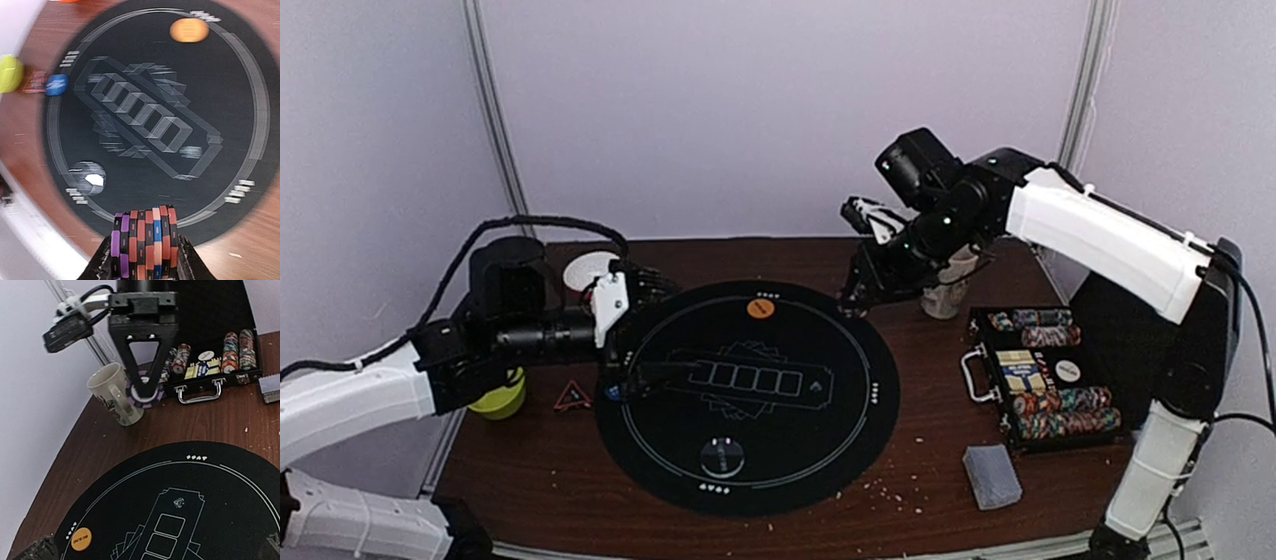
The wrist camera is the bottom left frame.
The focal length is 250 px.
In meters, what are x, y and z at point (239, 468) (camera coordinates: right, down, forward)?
(0.161, 0.078, 0.377)

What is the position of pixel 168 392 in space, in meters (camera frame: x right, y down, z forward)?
(0.070, -0.066, 0.606)

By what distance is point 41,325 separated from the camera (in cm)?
71.3

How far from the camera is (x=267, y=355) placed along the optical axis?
21.73 inches

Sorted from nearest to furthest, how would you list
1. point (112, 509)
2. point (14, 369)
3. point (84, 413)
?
point (112, 509) → point (14, 369) → point (84, 413)

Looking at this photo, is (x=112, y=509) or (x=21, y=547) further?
(x=21, y=547)

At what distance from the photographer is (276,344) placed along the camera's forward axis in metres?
0.56

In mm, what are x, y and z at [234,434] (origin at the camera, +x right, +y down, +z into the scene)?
(174, 27, 432)

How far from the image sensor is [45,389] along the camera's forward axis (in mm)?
703

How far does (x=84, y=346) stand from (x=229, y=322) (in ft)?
1.68

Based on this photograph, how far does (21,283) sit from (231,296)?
634mm

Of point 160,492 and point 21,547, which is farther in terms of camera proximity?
point 21,547

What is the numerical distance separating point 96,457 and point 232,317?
527 millimetres

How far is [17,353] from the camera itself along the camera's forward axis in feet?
2.08

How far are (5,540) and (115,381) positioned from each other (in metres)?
0.48

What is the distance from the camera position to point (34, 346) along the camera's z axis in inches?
26.95

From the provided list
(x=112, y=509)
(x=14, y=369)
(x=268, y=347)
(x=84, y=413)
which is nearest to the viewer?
(x=112, y=509)

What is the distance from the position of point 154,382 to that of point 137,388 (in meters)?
0.02

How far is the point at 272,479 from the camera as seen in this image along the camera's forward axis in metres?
0.33

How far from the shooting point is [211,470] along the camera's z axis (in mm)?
402

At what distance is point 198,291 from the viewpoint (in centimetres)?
62.2

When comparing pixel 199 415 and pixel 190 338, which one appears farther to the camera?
pixel 190 338

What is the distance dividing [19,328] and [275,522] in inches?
30.09
